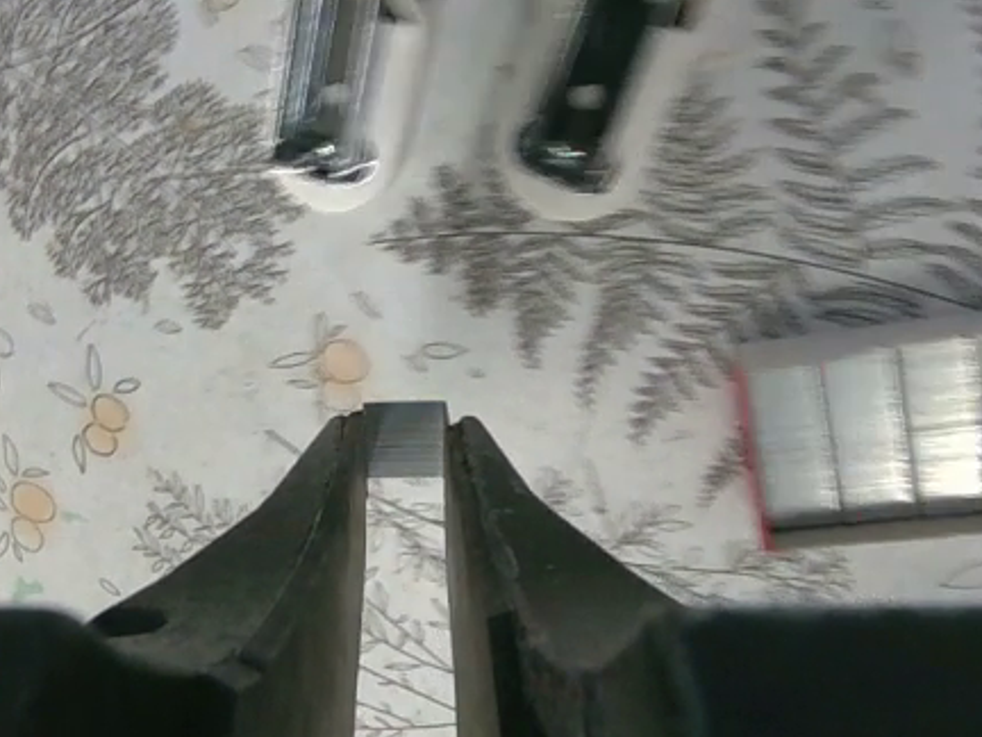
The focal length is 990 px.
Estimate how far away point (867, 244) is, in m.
0.17
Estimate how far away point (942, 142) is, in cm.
16.3
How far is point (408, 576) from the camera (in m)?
0.22
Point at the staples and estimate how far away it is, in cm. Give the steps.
Location: (410, 428)
Edge pixels: (405, 403), (408, 476)
Apparent span = sqrt((408 - 405)^2 + (476 - 403)^2) = 73 px
Real span ≈ 1.1 cm
Distance from the camera = focal length * real span / apparent span = 990 * 1.1 / 73 = 14.9 cm
